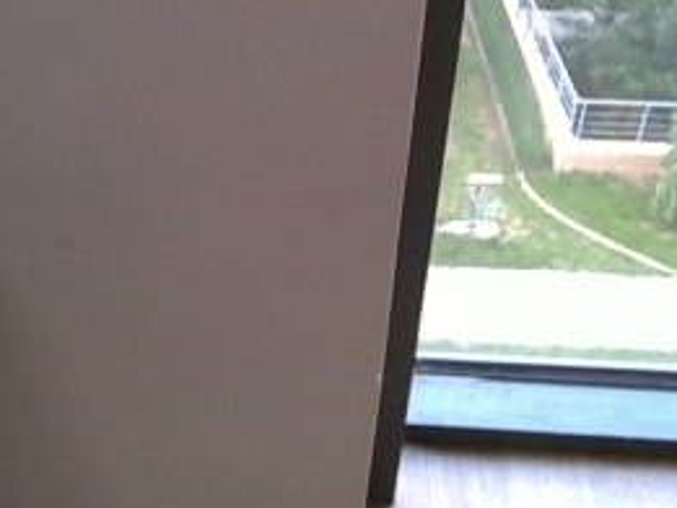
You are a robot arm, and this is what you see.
**What's the depth of the spot at x=595, y=29 in this frame (millimetres)?**
932 millimetres

**What is the depth value of the spot at x=361, y=68 (millimetres)?**
488 millimetres

**From the camera's point of view, is the spot at x=561, y=465 or the spot at x=110, y=283 farther away?**
the spot at x=561, y=465

